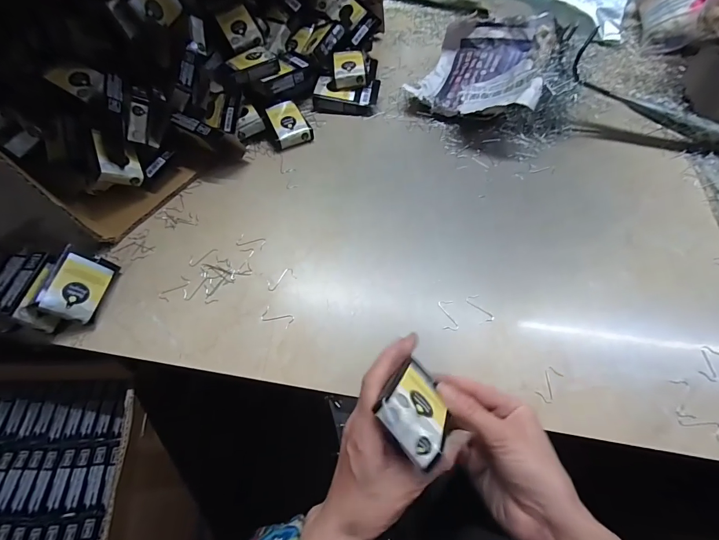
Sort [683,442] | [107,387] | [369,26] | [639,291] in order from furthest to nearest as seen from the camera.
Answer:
[369,26]
[107,387]
[639,291]
[683,442]

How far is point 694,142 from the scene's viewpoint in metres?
0.48

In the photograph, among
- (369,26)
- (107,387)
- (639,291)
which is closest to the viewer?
(639,291)

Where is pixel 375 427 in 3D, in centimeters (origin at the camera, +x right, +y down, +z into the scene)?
(1.2, 11.6, 25.5)

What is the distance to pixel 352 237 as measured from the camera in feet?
1.43

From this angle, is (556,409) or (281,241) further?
(281,241)

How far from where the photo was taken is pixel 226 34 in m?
0.49

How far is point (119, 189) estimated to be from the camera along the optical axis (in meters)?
0.46

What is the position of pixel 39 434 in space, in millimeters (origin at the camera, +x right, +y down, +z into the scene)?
(-407, 209, 440)

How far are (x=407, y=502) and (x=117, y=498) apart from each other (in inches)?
12.07

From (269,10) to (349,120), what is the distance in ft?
0.75

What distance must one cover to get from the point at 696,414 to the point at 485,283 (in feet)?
0.73

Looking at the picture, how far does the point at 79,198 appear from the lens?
0.46 meters

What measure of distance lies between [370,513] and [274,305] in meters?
0.23

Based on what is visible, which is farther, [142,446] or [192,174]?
[192,174]

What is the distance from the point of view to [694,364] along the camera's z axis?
13.67 inches

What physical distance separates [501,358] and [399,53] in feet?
1.83

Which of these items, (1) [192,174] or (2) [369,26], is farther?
(2) [369,26]

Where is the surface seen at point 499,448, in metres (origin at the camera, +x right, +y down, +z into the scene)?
(0.103, 0.132, 0.256)

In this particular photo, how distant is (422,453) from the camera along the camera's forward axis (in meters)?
0.23

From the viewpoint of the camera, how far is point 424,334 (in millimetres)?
373

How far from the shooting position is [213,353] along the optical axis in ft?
1.20

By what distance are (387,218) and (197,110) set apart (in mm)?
290
